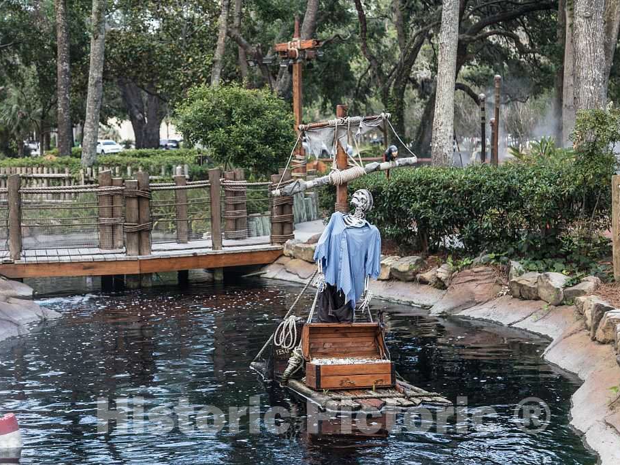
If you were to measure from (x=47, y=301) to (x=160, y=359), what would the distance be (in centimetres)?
604

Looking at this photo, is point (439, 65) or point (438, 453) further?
point (439, 65)

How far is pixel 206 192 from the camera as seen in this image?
22.3 meters

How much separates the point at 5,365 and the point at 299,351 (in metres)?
4.55

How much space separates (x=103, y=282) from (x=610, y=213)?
1092 centimetres

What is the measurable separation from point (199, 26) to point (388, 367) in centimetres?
2796

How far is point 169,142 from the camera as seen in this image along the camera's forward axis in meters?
70.5

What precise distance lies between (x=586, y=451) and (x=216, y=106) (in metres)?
16.6

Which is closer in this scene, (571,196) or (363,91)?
(571,196)

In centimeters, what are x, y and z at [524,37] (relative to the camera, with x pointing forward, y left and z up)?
(4018, -950, 866)

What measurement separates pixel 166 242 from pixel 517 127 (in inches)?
1480

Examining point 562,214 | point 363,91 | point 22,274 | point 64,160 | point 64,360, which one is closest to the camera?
point 64,360

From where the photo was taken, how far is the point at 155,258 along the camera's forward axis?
63.8 feet

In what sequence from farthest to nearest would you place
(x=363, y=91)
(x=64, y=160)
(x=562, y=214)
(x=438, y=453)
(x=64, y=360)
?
(x=363, y=91)
(x=64, y=160)
(x=562, y=214)
(x=64, y=360)
(x=438, y=453)

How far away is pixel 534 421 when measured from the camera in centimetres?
973

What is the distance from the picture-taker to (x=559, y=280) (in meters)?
14.5

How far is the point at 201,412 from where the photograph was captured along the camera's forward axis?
33.9 feet

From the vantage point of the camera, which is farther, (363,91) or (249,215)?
(363,91)

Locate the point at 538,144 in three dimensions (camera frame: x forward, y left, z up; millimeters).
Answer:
(22377, -5645, 2167)

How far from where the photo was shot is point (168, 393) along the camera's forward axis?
11.2 metres

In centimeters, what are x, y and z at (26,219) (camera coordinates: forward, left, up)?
(1943, 604, 27)

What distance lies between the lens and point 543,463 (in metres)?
8.44

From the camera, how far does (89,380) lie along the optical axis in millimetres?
11971
